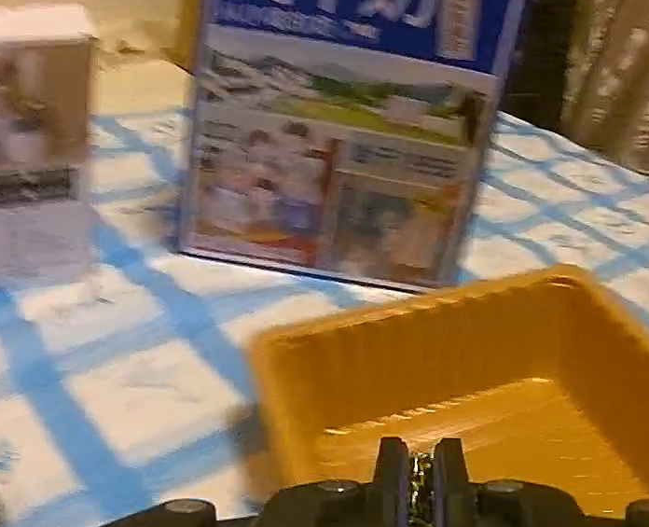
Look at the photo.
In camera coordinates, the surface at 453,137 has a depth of 49.3 centimeters.
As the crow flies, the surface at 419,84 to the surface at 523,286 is 16.8 centimeters.
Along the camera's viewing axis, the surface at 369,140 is 49.8 centimeters out.
